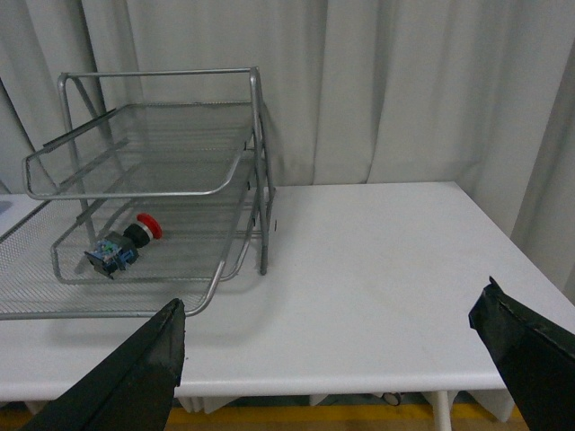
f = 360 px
**Figure out the distance from the fingertips to the button seen at (121, 244). [inches] Answer in a sentence.**
It's 14.2 inches.

